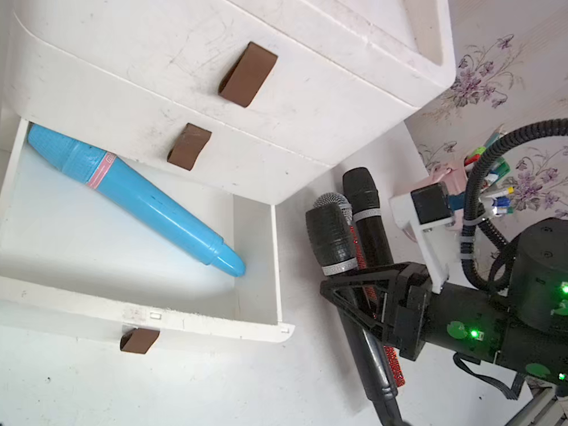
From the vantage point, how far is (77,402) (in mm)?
272

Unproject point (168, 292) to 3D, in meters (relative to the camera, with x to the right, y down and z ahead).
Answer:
(-0.114, 0.073, 0.359)

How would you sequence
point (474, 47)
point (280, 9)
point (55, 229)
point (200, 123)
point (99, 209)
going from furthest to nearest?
point (474, 47)
point (99, 209)
point (55, 229)
point (200, 123)
point (280, 9)

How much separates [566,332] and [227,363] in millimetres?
264

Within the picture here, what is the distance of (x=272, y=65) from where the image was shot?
0.237 metres

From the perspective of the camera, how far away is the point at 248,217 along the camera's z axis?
42.5 centimetres

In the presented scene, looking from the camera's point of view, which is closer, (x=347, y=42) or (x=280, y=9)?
(x=280, y=9)

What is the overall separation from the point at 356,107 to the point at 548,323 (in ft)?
0.665

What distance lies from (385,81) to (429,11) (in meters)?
0.082

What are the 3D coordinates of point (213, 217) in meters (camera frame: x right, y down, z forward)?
(-0.082, 0.005, 0.427)

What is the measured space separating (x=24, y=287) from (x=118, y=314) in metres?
0.063

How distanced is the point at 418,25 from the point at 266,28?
0.140m

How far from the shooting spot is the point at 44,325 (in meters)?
0.272

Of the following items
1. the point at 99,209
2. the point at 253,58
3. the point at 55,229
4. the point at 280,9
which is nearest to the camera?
the point at 280,9

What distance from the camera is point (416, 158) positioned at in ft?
2.671

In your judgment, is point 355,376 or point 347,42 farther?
point 355,376

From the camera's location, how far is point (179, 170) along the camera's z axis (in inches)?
12.65

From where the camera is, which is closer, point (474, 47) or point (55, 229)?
point (55, 229)

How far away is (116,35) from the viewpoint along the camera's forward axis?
208 mm

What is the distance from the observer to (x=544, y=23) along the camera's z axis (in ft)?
2.492

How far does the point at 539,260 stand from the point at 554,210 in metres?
0.542

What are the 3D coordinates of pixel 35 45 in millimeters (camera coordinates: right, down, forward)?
(-148, -95, 206)

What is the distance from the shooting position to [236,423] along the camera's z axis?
35.8 cm
